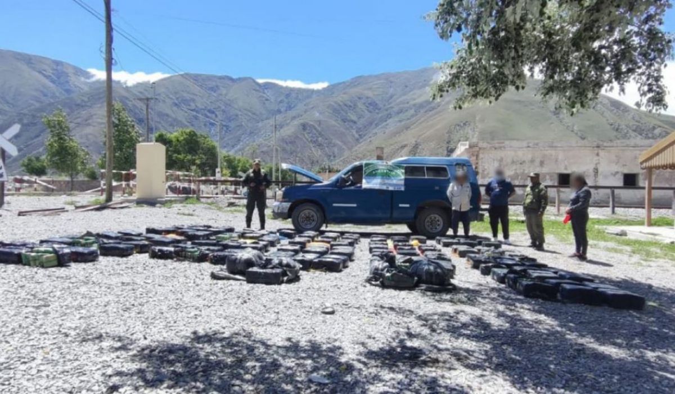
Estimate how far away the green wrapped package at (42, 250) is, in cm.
705.1
